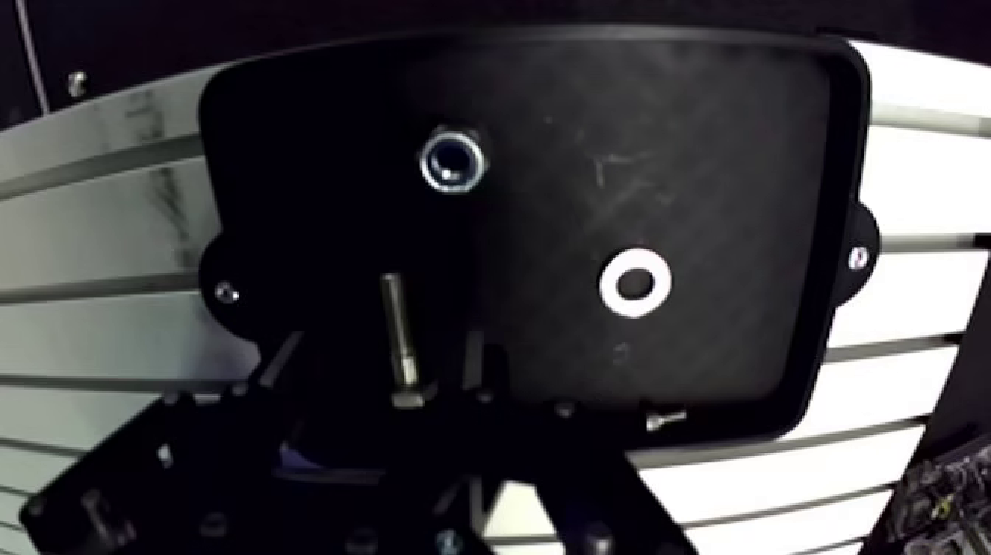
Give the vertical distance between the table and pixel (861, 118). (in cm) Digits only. 1.8
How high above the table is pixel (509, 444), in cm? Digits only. 7.7
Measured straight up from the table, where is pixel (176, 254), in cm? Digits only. 0.0
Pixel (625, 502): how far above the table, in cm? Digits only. 10.0
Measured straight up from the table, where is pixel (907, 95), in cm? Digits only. 0.0
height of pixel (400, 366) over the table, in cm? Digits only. 1.6
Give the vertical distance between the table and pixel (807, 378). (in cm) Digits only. 1.6
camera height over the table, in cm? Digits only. 16.6
